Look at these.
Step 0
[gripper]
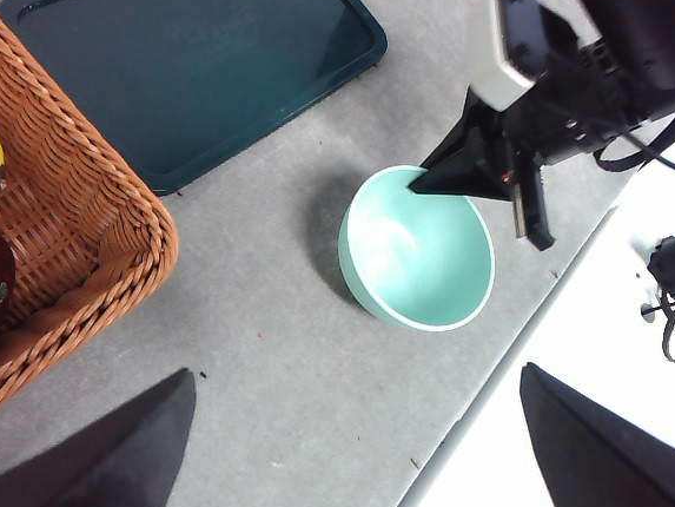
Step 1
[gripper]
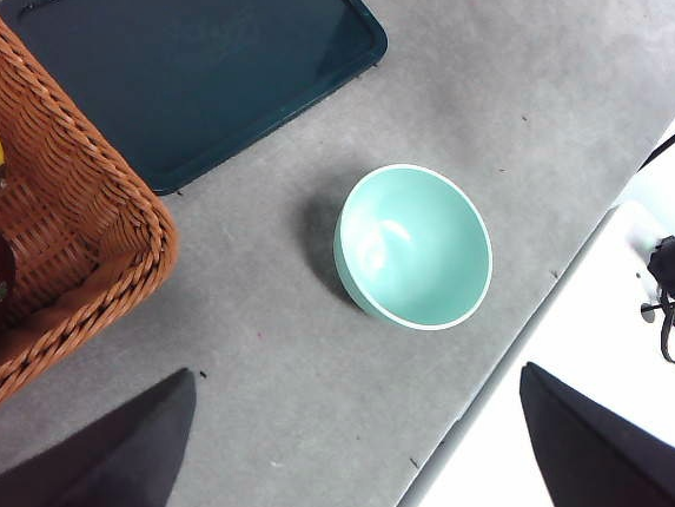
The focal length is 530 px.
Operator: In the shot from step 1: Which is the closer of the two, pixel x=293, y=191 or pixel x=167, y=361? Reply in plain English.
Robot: Pixel x=167, y=361 sits closer.
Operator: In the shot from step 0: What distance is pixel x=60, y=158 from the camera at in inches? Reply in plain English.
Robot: Its depth is about 12.1 inches.
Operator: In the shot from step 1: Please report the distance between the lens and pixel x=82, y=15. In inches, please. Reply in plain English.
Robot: The depth is 14.9 inches.
